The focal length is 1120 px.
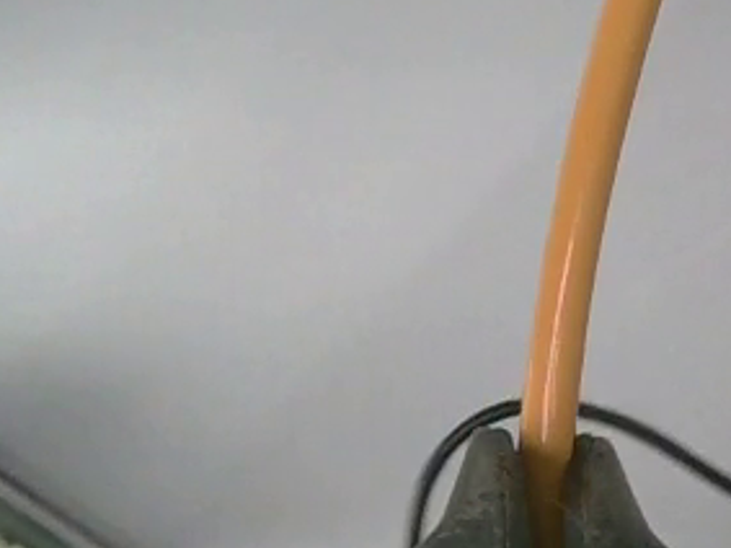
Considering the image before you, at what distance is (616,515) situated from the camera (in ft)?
0.350

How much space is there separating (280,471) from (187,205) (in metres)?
0.184

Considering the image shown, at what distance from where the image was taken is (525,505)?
0.114m

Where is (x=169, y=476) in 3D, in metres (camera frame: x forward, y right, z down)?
(0.751, -0.123, 0.132)

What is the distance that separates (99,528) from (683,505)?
0.391 meters

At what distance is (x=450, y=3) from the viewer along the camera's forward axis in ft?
1.909

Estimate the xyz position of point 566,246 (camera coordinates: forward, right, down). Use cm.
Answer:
(13.0, 2.4, -0.3)

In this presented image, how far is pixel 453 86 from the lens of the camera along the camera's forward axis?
0.599 meters

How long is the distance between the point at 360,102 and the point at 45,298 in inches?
9.37

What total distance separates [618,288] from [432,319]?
11.1cm

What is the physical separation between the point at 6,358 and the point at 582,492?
26.38 inches

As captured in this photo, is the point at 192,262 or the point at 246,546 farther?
the point at 246,546

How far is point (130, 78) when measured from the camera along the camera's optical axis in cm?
63.9

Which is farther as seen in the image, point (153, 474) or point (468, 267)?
point (153, 474)

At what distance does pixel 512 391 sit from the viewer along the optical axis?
0.668m

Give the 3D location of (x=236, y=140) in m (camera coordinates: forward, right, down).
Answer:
(0.640, -0.068, -0.073)

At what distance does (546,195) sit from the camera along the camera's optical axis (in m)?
0.612

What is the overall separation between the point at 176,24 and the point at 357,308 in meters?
0.184

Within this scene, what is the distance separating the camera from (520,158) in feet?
1.992

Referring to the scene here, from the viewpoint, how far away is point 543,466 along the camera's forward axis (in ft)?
0.401

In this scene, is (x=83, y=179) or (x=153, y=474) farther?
(x=153, y=474)
